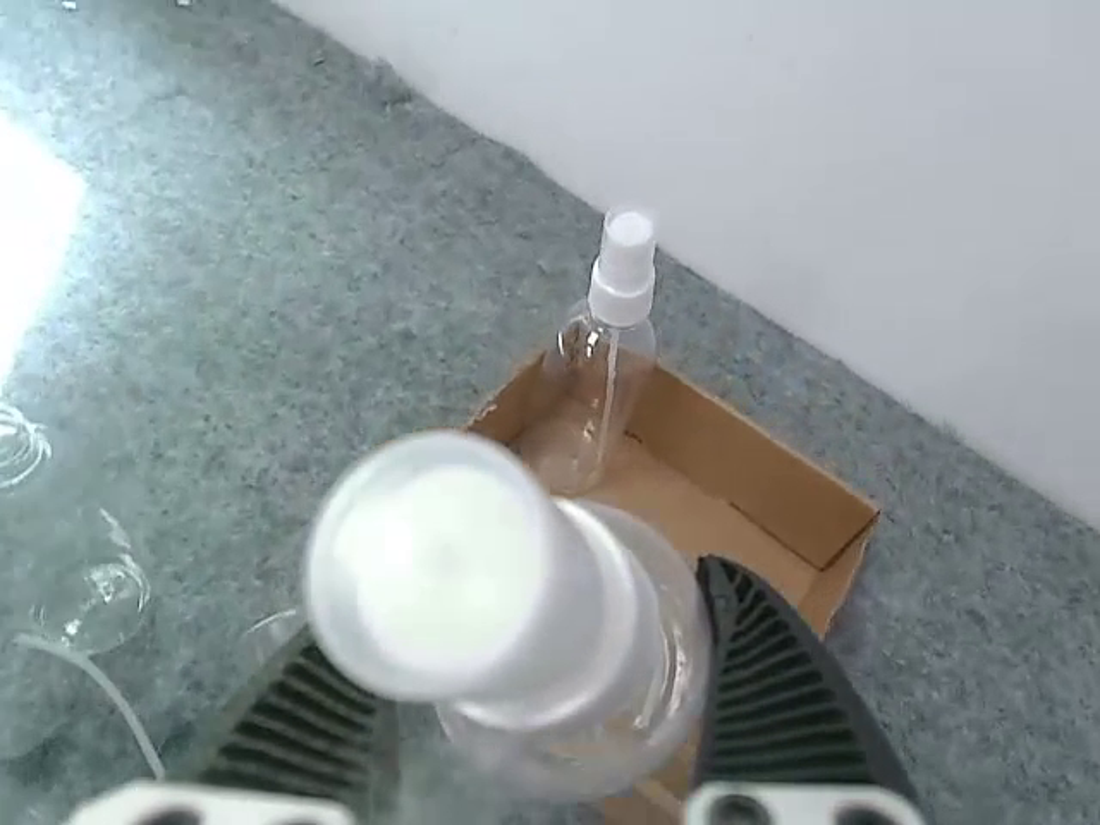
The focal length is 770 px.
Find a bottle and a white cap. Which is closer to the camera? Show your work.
Bottle: at (597, 365), depth ≈ 30.7 cm
White cap: at (621, 293), depth ≈ 27.1 cm
Comparison: 27.1 < 30.7
Closer: white cap
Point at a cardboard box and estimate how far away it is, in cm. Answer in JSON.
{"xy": [696, 471], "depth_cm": 37.4}
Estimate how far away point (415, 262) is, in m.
0.432
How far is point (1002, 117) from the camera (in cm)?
33.1
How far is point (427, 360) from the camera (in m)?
0.394
